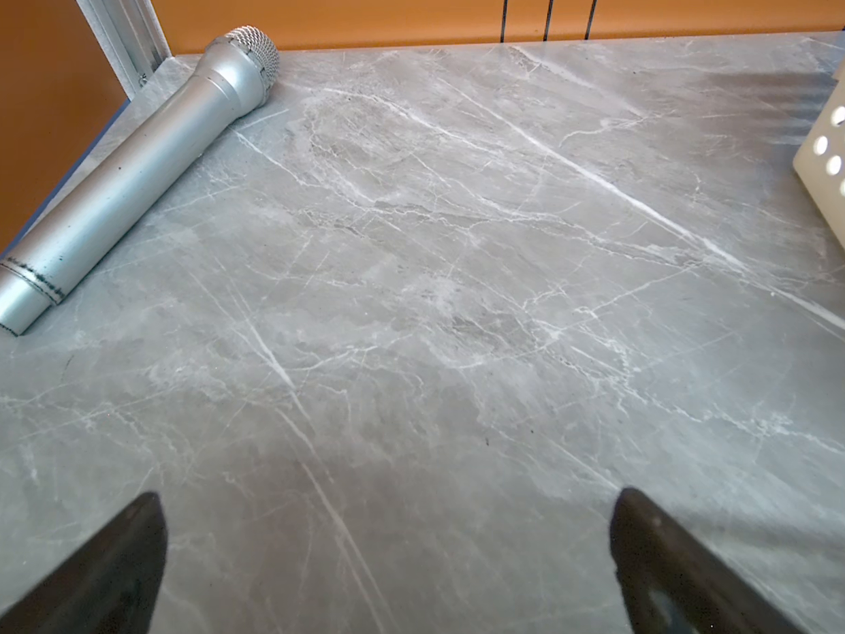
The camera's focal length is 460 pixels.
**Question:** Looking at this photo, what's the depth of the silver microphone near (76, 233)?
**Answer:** 9.2in

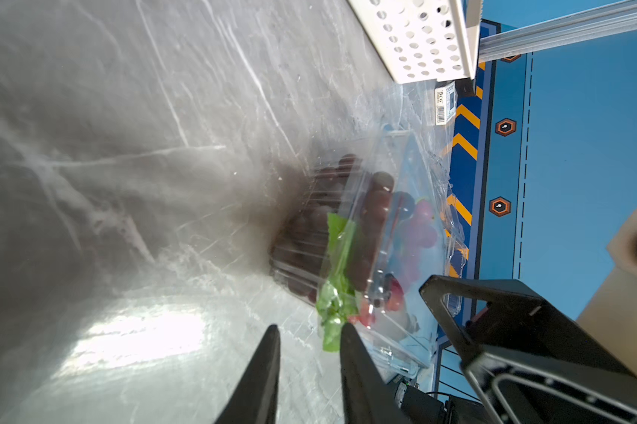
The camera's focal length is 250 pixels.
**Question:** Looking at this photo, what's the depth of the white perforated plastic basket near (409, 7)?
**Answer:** 8.0in

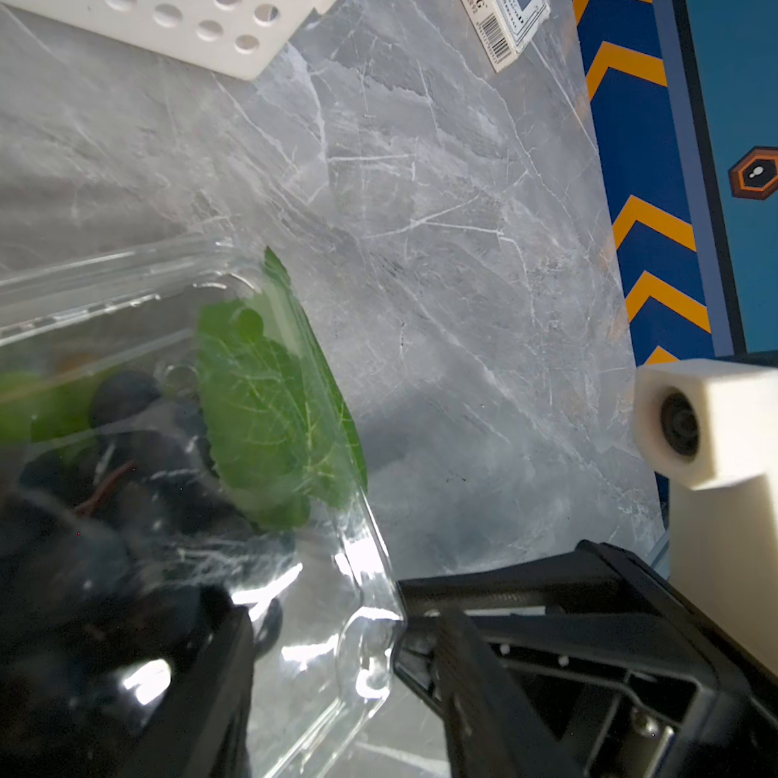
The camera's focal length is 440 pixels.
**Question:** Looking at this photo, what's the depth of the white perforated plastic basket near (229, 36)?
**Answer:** 6.3in

